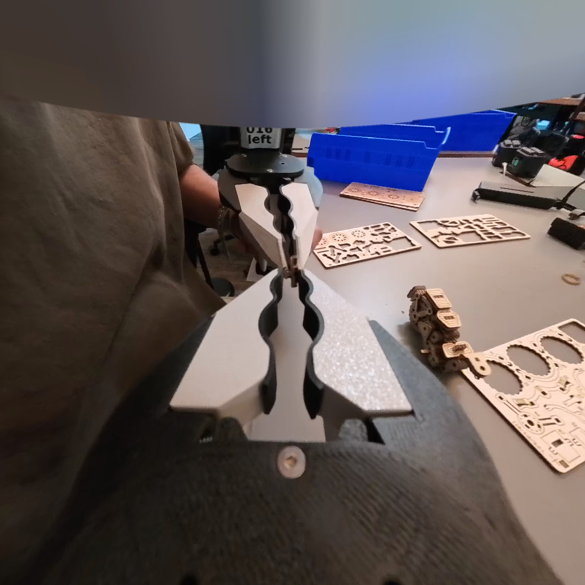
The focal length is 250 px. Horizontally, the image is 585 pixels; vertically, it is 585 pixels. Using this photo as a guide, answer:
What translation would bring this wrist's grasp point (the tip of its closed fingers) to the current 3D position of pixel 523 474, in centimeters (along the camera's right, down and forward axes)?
(15.8, 13.8, 1.5)

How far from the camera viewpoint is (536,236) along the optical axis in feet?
1.344

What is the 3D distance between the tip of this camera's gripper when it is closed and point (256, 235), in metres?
0.041

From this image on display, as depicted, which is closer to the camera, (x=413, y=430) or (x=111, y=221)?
(x=413, y=430)

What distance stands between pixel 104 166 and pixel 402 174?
0.565 m

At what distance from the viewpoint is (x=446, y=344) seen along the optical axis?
8.37 inches

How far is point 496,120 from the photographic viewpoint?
0.769 meters

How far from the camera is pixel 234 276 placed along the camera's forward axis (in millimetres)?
1529

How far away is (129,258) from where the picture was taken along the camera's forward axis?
0.172 m

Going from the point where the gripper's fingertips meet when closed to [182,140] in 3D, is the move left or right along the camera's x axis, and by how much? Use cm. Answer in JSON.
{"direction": "left", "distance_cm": 14.8}

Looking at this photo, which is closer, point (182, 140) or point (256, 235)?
point (256, 235)

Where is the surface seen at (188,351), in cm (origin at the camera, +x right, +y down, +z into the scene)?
(-3.4, 1.9, 8.0)

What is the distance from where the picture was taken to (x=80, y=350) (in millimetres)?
133

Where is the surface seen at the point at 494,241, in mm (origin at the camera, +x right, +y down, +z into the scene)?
(327, -83, 397)

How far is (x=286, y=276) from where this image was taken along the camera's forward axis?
0.518ft

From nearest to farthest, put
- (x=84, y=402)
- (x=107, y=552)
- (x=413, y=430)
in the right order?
(x=107, y=552)
(x=413, y=430)
(x=84, y=402)

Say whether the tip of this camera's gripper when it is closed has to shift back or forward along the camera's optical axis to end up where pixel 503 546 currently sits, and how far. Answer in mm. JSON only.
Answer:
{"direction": "back", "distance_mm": 113}

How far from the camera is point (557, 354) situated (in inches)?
9.38

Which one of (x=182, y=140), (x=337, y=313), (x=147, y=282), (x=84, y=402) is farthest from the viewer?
(x=182, y=140)

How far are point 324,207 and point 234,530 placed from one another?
52.0cm

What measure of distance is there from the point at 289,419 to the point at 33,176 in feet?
0.691

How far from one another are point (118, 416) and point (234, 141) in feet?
4.310

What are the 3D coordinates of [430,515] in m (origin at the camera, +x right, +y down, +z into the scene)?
(0.024, 0.039, 0.043)

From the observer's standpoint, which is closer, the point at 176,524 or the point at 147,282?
the point at 176,524

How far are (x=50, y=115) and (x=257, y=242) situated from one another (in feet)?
0.395

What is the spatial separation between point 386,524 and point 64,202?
0.591 feet

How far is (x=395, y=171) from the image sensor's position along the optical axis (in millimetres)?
548
